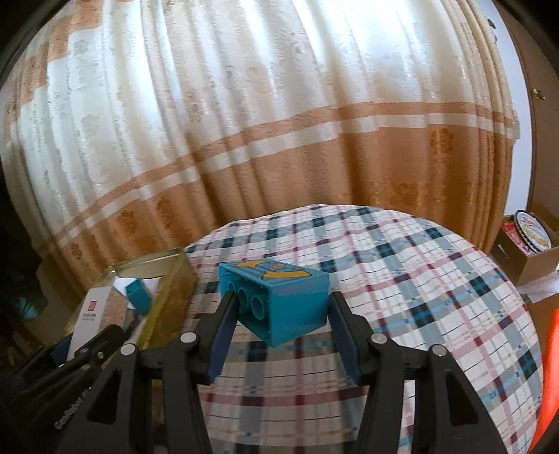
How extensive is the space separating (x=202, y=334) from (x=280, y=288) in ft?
0.132

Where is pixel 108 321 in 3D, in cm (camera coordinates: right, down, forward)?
(-13.8, 6.4, 11.9)

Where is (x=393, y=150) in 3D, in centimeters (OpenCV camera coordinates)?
(28.5, -23.0, 45.9)

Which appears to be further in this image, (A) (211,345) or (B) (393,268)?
(B) (393,268)

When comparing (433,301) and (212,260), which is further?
(212,260)

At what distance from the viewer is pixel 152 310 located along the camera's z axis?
0.190m

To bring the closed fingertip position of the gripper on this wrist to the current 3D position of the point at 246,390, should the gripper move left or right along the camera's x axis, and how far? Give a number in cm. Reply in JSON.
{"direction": "left", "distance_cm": 3.3}

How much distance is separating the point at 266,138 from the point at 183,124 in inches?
7.86

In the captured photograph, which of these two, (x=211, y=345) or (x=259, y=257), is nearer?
(x=211, y=345)

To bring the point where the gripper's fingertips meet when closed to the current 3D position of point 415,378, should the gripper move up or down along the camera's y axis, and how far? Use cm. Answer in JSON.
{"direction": "down", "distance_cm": 1.9}

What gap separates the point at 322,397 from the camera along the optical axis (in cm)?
13.6

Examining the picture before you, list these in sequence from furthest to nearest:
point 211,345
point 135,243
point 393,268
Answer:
point 135,243
point 393,268
point 211,345

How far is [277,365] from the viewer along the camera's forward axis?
0.567 ft

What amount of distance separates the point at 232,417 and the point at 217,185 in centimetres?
45.2

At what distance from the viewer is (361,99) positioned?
34.5 cm

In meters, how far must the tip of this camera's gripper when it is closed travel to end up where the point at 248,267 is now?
0.030

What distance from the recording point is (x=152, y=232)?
616 mm

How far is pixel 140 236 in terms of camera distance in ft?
1.907

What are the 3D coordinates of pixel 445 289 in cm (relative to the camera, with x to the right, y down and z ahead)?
(17.3, 5.2, 17.4)

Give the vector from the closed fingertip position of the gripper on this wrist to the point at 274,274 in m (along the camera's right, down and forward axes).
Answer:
(-0.005, -0.019, -0.016)

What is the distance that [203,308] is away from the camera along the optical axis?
0.262 m

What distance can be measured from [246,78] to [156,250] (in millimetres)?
583

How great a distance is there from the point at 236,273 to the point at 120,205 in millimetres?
616

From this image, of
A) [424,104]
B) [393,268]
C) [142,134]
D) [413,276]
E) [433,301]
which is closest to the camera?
[433,301]

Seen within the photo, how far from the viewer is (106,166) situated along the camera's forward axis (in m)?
0.452

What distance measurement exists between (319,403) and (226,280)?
122 millimetres

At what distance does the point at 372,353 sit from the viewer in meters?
0.070
